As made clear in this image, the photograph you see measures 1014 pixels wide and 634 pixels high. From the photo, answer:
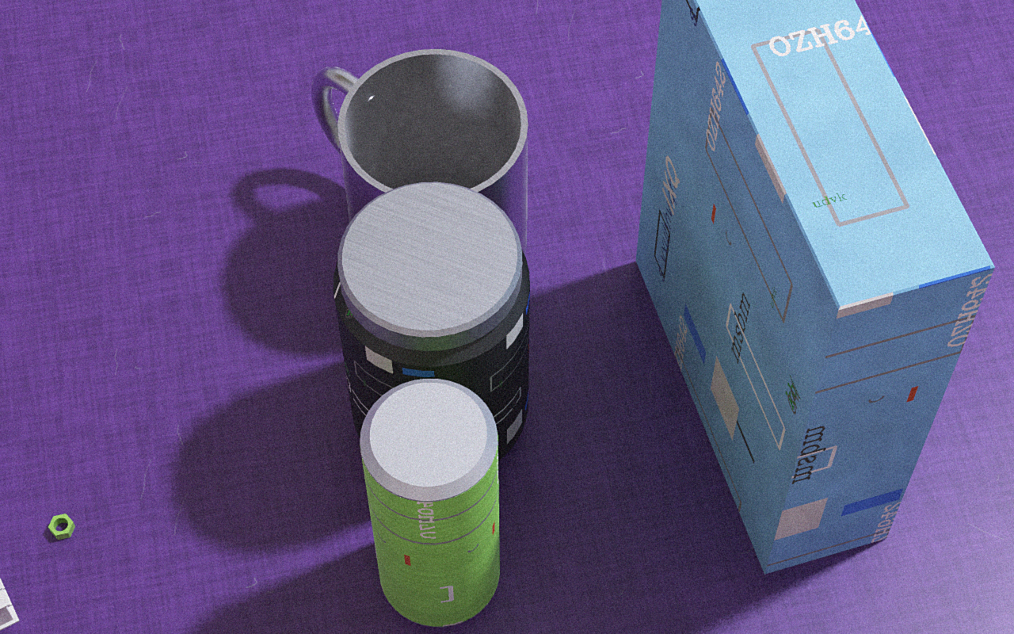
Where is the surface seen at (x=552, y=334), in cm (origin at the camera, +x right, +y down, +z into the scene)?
(2.2, 0.8, 90.8)

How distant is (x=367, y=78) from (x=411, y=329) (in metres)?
0.16

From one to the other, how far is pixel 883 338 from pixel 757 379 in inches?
3.91

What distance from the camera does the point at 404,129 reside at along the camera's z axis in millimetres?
915

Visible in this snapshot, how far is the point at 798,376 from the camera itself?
0.72 metres

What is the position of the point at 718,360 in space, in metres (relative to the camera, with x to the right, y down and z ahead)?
(0.092, 0.019, 0.823)

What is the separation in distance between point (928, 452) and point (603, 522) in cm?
15.5

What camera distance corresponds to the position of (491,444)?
729mm

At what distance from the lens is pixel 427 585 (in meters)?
0.79

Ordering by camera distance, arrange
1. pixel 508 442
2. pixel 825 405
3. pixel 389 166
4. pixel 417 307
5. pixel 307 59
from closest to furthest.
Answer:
pixel 825 405 → pixel 417 307 → pixel 508 442 → pixel 389 166 → pixel 307 59

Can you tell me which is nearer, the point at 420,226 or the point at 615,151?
the point at 420,226

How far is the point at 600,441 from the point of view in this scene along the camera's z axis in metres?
0.88

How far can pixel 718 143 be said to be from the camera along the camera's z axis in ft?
2.42

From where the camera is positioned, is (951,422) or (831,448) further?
(951,422)

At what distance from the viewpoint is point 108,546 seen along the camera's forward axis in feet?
2.79

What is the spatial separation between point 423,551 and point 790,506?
0.15 m

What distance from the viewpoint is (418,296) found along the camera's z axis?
2.508ft

